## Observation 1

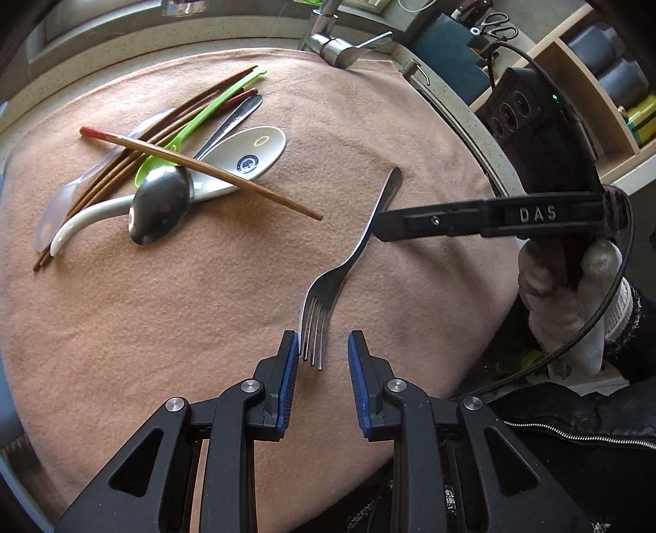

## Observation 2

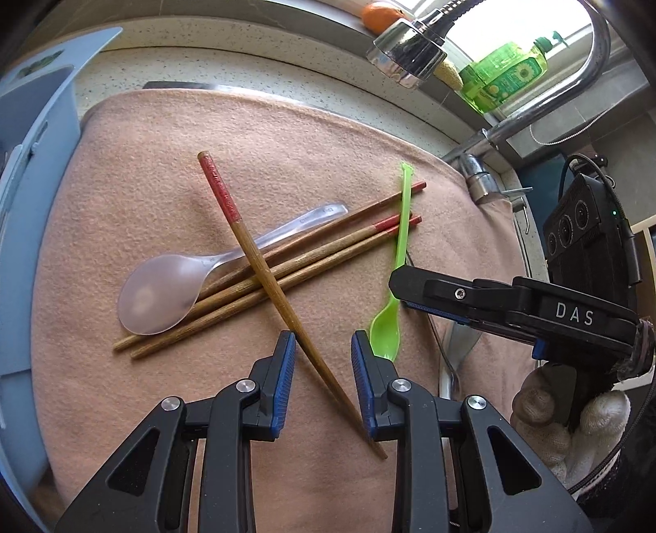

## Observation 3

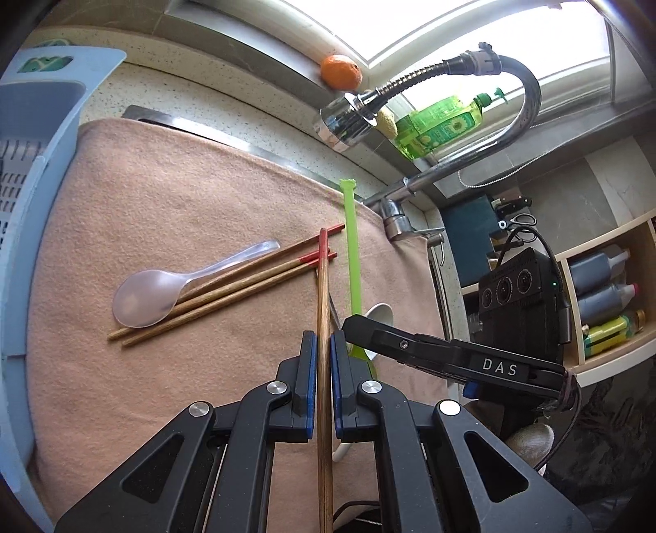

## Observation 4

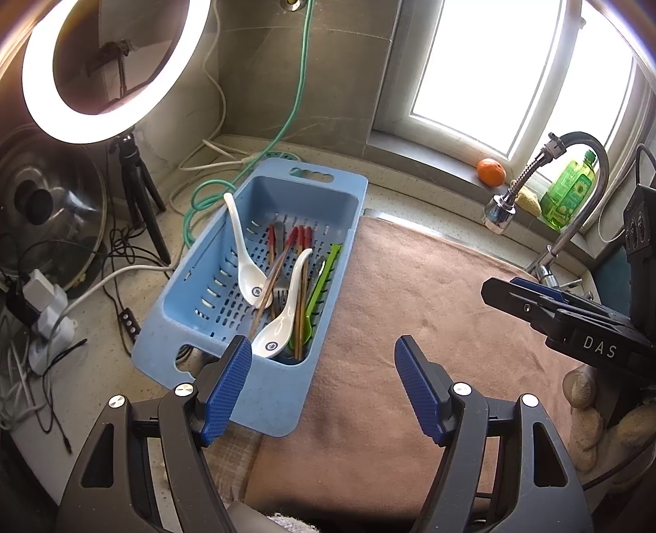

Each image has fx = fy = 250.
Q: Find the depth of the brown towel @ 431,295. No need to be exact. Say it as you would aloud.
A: three hundred twenty-nine millimetres
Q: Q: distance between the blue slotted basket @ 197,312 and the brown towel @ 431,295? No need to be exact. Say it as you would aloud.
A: three hundred sixteen millimetres
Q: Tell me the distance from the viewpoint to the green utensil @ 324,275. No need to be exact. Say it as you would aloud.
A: three hundred forty-seven millimetres
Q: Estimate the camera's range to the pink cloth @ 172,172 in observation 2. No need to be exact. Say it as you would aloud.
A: one hundred twenty-one millimetres
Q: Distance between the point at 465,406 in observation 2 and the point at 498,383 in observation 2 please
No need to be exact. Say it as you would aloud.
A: two hundred sixteen millimetres
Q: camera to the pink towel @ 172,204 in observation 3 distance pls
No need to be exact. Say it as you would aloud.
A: one hundred sixty-five millimetres
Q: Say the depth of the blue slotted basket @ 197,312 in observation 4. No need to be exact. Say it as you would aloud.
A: two hundred ninety-seven millimetres
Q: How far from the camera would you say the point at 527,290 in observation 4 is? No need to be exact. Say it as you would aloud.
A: one hundred seventeen millimetres
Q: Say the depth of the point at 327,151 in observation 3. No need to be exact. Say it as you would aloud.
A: four hundred thirty millimetres
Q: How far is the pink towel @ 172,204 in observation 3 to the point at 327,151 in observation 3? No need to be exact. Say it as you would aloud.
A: three hundred forty millimetres
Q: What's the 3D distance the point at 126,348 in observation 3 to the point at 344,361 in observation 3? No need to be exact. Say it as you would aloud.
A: one hundred thirty-three millimetres
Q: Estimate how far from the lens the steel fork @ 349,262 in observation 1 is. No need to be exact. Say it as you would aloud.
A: one hundred sixty-two millimetres
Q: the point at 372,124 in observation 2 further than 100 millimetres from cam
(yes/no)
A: yes
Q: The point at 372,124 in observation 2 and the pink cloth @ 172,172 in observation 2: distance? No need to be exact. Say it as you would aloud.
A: two hundred sixty-six millimetres
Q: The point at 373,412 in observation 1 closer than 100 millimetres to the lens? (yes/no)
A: yes
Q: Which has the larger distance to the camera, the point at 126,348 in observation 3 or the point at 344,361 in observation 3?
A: the point at 126,348 in observation 3
